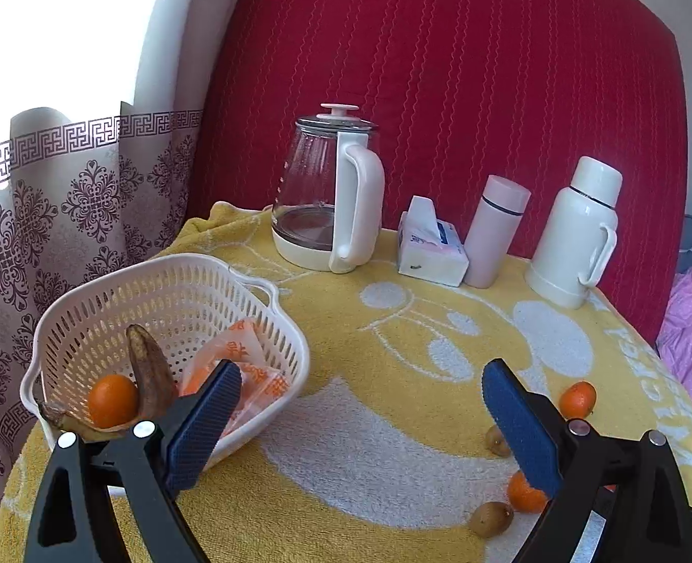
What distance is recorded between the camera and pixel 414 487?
0.177 metres

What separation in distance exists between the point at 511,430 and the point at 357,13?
3.191ft

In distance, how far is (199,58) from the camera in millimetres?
617

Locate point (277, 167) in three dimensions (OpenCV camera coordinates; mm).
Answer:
(-185, -306, 791)

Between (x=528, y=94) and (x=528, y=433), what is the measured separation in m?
0.954

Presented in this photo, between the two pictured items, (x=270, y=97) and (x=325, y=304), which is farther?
(x=270, y=97)

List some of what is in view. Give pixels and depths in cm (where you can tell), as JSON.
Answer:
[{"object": "patterned curtain", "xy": [56, 228]}, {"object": "pink flask", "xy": [495, 231], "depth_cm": 39.3}, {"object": "glass kettle", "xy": [329, 208]}, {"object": "tissue pack", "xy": [429, 249], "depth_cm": 41.1}, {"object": "white basket", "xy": [169, 279], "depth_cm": 23.3}, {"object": "white thermos", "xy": [577, 233], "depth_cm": 38.7}]

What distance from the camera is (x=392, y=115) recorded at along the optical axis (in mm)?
723

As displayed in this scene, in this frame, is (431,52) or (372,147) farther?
(431,52)

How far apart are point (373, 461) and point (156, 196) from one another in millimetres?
706

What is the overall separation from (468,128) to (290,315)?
2.327 ft

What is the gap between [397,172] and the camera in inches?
30.10

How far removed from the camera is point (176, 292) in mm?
239

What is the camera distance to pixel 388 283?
0.408 metres

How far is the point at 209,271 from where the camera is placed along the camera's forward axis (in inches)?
9.39

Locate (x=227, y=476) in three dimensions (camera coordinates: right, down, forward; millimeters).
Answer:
(-78, 126, 163)

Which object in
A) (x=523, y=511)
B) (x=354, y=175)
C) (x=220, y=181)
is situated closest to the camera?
(x=523, y=511)

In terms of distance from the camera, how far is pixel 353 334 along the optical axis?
0.299 meters
